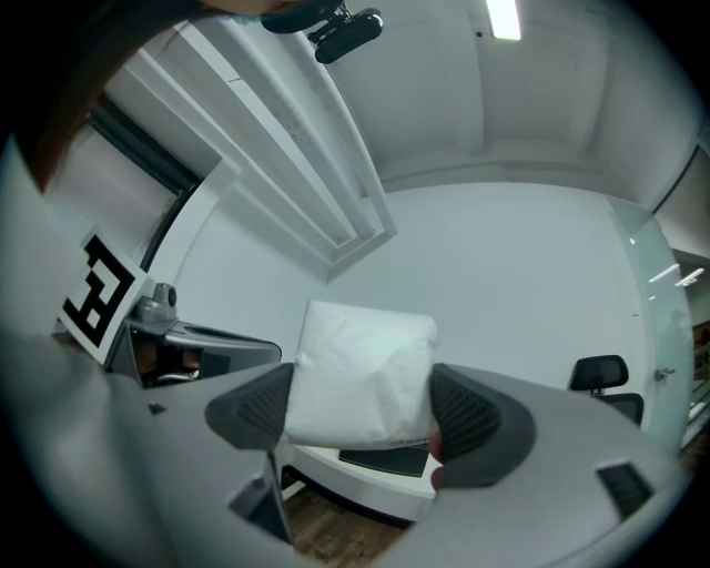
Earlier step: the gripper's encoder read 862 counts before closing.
[request] Along the viewing direction, how far away is the spot at pixel x=355, y=282? Tell me briefly.
[reply] I'd estimate 1.239 metres.
[request] Which is closer to where the photo was taken from, the tissue pack at x=361, y=376 or the spot at pixel x=428, y=223? Tell me briefly.
[reply] Looks like the tissue pack at x=361, y=376.
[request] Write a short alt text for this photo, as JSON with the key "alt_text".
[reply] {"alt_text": "Fisheye view of a gripper holding a soft white package in a white-walled room"}
[request] For the log: distance between the spot at pixel x=355, y=282 and the tissue pack at x=361, y=376? Tell me briefly.
[reply] roughly 1.165 metres
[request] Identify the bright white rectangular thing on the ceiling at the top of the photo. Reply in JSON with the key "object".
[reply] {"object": "ceiling light"}
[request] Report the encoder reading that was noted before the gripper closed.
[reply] 862 counts
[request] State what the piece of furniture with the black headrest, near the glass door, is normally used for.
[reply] Sitting on
[request] Camera-wise, the spot at pixel x=240, y=276 or the spot at pixel x=311, y=252, which is closer? Tell me briefly.
[reply] It's the spot at pixel x=240, y=276.
